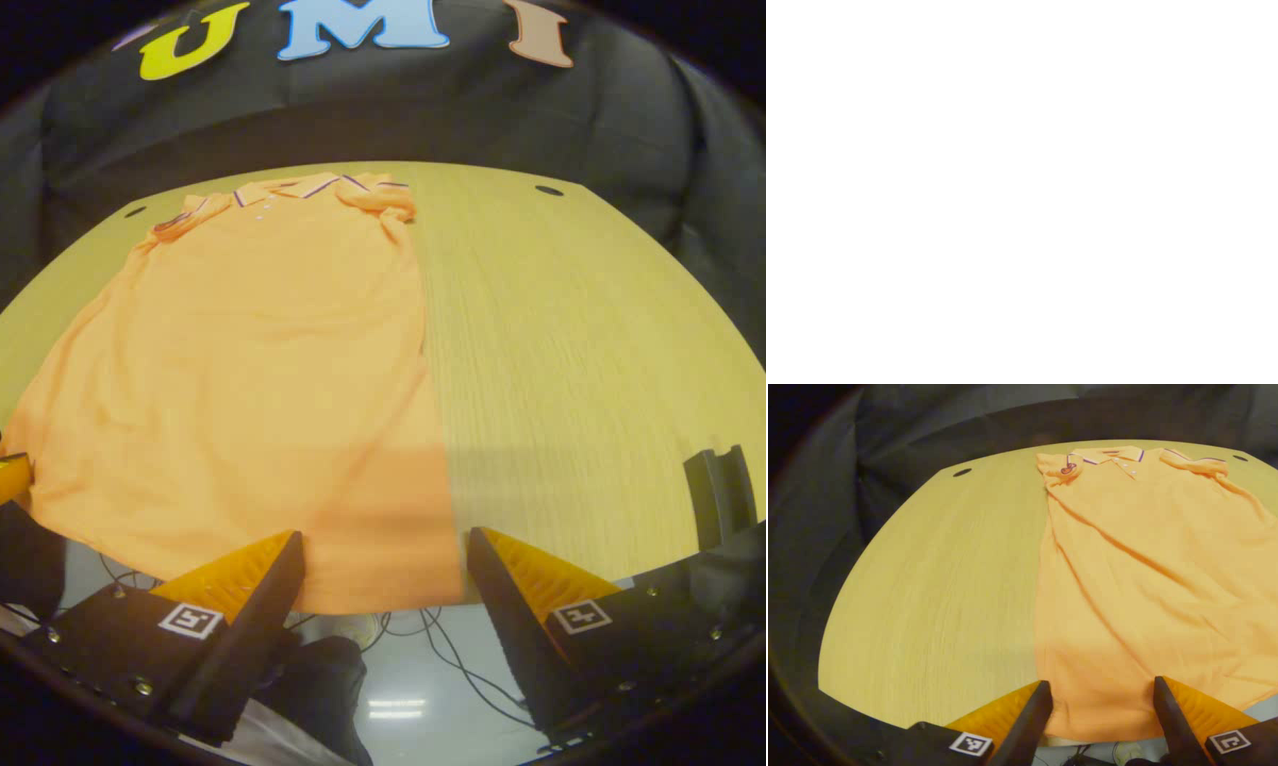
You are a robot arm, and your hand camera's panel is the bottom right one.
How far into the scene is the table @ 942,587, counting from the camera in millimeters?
265 mm.

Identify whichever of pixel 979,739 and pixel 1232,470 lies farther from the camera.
Pixel 1232,470.

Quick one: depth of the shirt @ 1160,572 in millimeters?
193 mm.

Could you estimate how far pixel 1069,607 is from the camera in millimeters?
197 mm.

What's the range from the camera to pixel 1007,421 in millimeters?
622 mm.

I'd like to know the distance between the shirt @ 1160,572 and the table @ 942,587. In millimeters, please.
239 mm.

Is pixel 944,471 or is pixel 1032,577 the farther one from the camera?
Pixel 944,471.

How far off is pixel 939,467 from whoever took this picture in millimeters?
782 mm.

